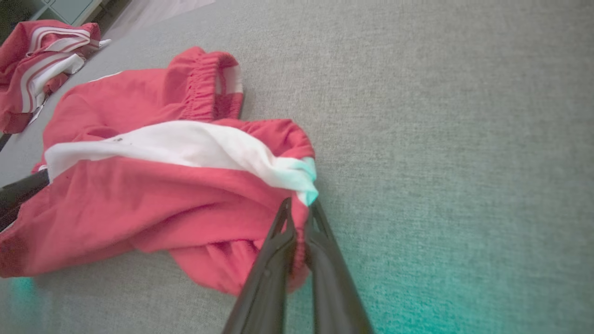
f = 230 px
Input: Which one's further back, the point at 394,121 or the point at 421,30?
Output: The point at 421,30
Input: Quick check: how far is the point at 493,289 from the point at 407,55? Roughly is fine.
Output: Roughly 0.13 meters
Input: At what distance from the camera does the point at 495,319 appear? Roughly is fine.
Output: Roughly 0.08 meters
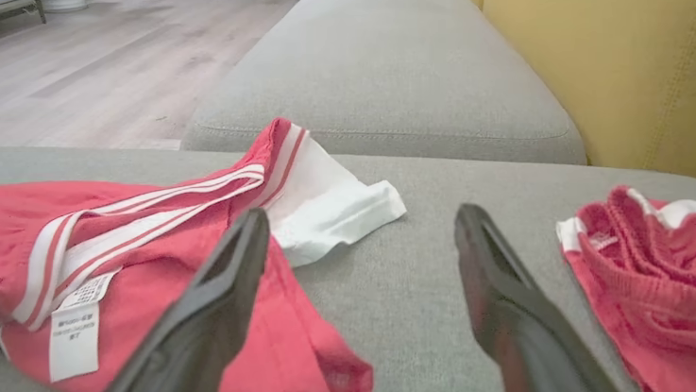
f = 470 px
Input: Which one's further back, the point at 129,291 or the point at 176,127?
Output: The point at 176,127
Input: Quick check: how far is the point at 129,291 from the point at 176,127? Roughly is fine.
Output: Roughly 1.30 meters
Input: At what distance from the camera does the point at 55,332 appear? Roughly is fine.
Output: Roughly 0.23 meters
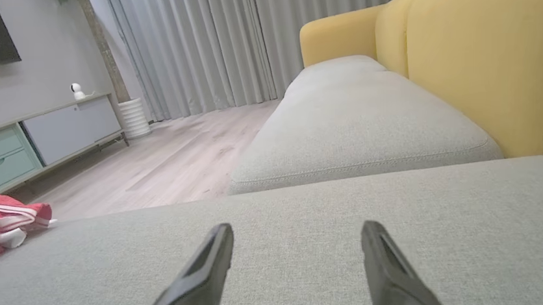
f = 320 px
Input: Which one's further back, the point at 236,149 or the point at 448,150?
Output: The point at 236,149
Input: Quick check: how far is the point at 448,150 from the point at 306,169? Roughly is fine.
Output: Roughly 0.26 meters
Input: At what distance from the camera does the point at 306,169 appear? Roughly is fine.
Output: Roughly 0.63 meters
